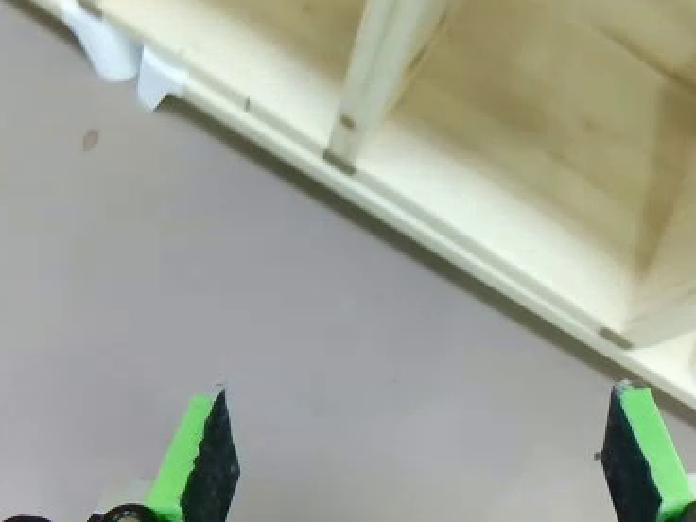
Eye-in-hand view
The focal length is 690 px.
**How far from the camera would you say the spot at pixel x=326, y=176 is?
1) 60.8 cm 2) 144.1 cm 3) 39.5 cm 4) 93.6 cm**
3

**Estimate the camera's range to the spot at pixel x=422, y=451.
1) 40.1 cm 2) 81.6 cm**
1

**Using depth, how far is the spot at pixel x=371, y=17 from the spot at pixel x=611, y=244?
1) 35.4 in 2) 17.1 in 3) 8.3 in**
3

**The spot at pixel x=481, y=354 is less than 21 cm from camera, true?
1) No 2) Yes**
1

